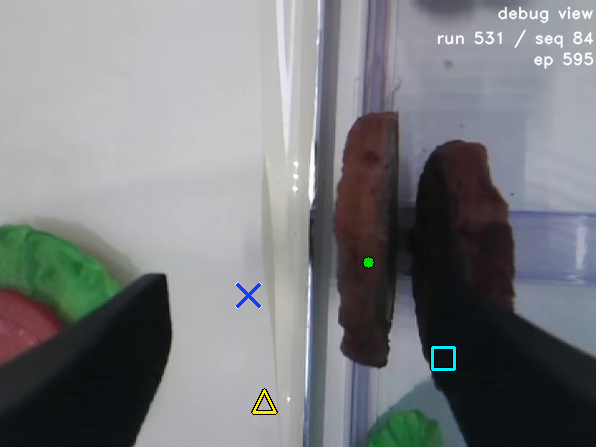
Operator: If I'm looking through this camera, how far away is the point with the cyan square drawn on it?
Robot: 11.1 cm
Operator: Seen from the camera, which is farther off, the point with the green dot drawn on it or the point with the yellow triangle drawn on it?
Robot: The point with the yellow triangle drawn on it
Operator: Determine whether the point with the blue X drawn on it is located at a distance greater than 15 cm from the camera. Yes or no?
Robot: Yes
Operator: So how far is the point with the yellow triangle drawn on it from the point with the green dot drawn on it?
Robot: 13.8 cm
